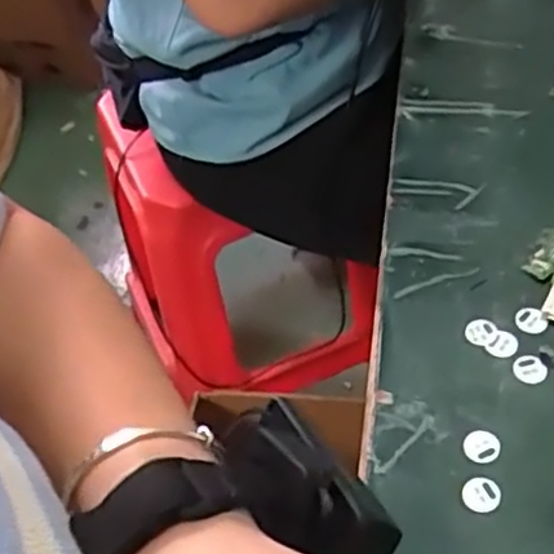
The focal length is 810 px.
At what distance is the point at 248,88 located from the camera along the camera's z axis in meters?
0.80

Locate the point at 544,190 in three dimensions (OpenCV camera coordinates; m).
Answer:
(0.163, -0.053, 0.482)

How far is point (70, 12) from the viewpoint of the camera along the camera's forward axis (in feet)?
5.79

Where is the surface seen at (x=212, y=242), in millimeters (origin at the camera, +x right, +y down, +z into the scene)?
(-74, -40, 980)

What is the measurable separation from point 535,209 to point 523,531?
0.20 metres

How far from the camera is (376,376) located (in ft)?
1.34

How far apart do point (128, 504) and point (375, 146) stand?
2.069ft

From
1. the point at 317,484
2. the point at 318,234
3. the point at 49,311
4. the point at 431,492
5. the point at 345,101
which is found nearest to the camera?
the point at 317,484

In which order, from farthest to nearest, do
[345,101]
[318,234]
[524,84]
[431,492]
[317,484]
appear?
[318,234] > [345,101] > [524,84] > [431,492] > [317,484]

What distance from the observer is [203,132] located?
0.81 metres

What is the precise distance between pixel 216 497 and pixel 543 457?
0.584 ft

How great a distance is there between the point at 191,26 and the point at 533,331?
46.9cm

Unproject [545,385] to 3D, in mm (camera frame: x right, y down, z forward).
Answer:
(134, 54, 391)

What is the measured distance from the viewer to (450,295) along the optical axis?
0.44 meters

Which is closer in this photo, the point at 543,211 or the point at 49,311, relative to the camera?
the point at 49,311

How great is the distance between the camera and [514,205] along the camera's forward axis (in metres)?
0.48

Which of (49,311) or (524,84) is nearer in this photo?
(49,311)

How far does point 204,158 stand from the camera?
0.83 m

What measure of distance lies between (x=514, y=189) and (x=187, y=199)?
516 mm

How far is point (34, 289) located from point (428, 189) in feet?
0.83

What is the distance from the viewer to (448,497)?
357mm

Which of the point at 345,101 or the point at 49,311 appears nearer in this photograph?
the point at 49,311

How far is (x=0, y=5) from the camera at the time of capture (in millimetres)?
1815
